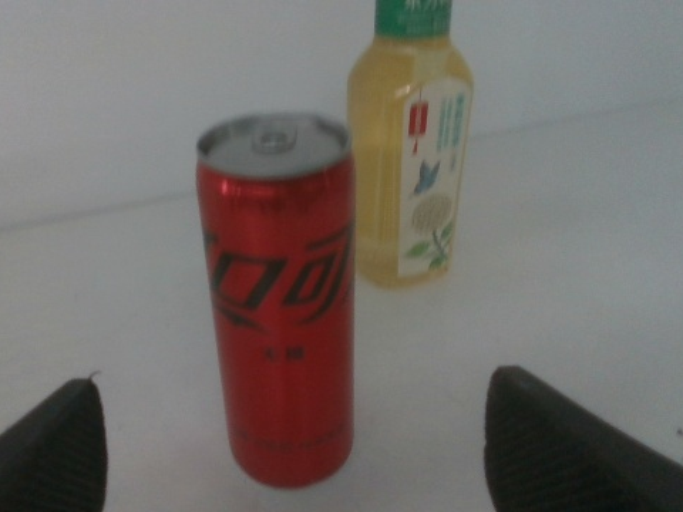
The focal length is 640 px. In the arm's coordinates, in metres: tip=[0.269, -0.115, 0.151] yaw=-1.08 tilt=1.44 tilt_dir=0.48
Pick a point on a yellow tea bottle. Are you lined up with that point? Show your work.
Yellow tea bottle: at (409, 142)
Spot straight below the gripper: below the picture
Gap right in the picture ≈ 0.074 m
Gap up in the picture ≈ 0.244 m
Picture right, in the arm's axes = (cos(yaw), sin(yaw)) = (cos(-1.08), sin(-1.08)) = (0.471, -0.882)
Picture up, in the arm's axes = (-sin(yaw), cos(yaw)) = (0.882, 0.471)
Move = gap right * picture right + gap up * picture up = 0.074 * (0.471, -0.882) + 0.244 * (0.882, 0.471) = (0.250, 0.050) m
Target = tip + move = (0.269, -0.115) + (0.250, 0.050) = (0.519, -0.065) m
Distance to move = sqrt(0.250^2 + 0.050^2) = 0.255 m
Lined up (within 0.02 m)? 0.255 >= 0.02, so no
